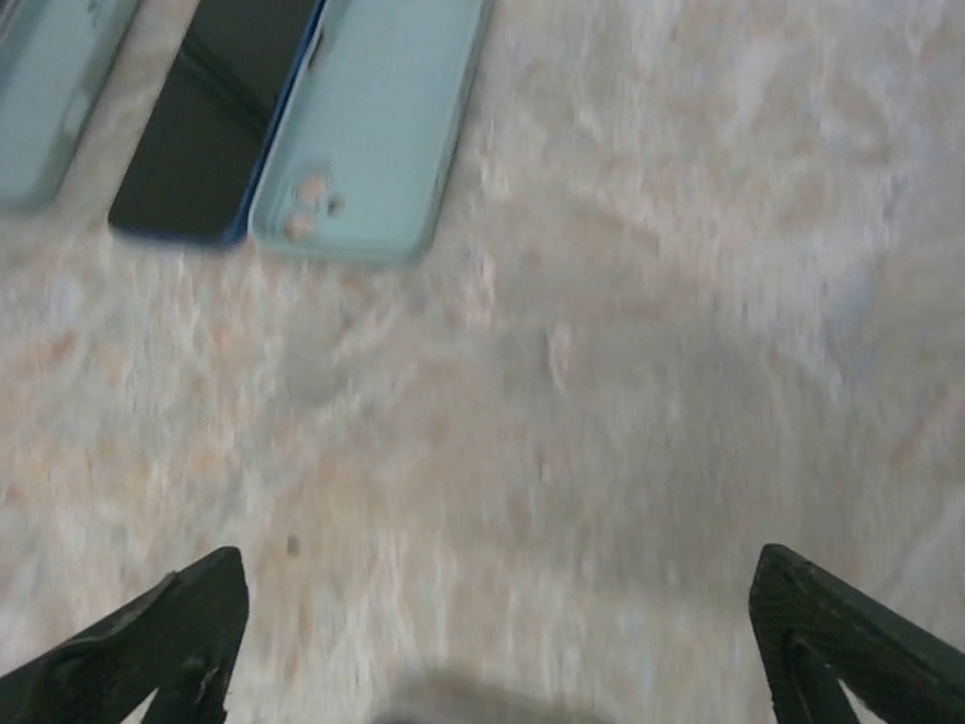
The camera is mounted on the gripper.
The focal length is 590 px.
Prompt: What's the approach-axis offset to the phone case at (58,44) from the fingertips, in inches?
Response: About 11.0 in, forward only.

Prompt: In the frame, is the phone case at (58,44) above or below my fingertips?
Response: The phone case at (58,44) appears above the fingertips in the frame.

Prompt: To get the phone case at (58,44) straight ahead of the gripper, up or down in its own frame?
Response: The gripper should go up.

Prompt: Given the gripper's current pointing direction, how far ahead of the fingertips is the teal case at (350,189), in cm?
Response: I'd say 17.2 cm.

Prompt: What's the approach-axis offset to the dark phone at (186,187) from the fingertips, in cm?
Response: Looks like 18.6 cm.

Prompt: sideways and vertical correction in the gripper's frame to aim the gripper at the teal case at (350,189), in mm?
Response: Move 59 mm left and 32 mm up.

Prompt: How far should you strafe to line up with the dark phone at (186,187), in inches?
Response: 5.3 in left.

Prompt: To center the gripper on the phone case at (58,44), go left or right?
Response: Left.

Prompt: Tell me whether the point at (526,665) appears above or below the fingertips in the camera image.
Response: The point at (526,665) appears below the fingertips in the camera image.

